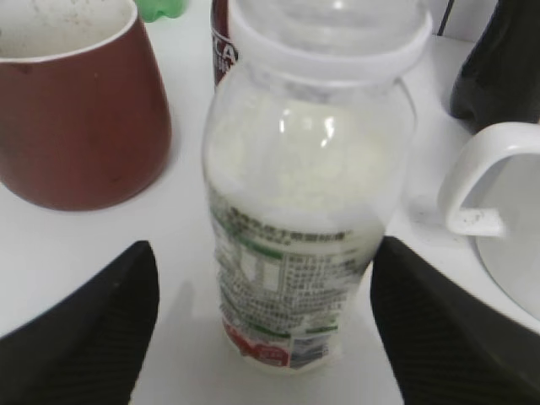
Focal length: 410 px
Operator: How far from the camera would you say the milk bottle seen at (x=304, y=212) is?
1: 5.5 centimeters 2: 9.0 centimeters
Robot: 2: 9.0 centimeters
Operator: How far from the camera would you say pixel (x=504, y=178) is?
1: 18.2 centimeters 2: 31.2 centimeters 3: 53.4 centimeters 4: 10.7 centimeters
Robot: 1: 18.2 centimeters
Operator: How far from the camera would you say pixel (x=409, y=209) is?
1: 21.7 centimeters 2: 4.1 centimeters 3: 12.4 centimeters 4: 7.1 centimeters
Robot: 1: 21.7 centimeters
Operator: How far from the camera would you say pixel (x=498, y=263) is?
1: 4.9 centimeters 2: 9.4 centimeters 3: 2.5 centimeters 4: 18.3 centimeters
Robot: 4: 18.3 centimeters
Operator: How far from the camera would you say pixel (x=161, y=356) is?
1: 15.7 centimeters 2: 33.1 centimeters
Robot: 1: 15.7 centimeters
